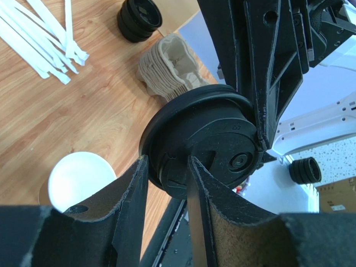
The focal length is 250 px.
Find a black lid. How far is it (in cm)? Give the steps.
Location: (214, 140)
Endpoints: (144, 154), (256, 128)
Apparent size = √((256 − 144)² + (154 − 128)²) = 115 px
Physical size ≈ 7.3 cm
Depth = focal length × physical size / apparent size = 250 × 7.3 / 115 = 15.9 cm
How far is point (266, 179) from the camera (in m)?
0.78
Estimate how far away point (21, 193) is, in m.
0.34
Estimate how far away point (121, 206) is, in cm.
7.8
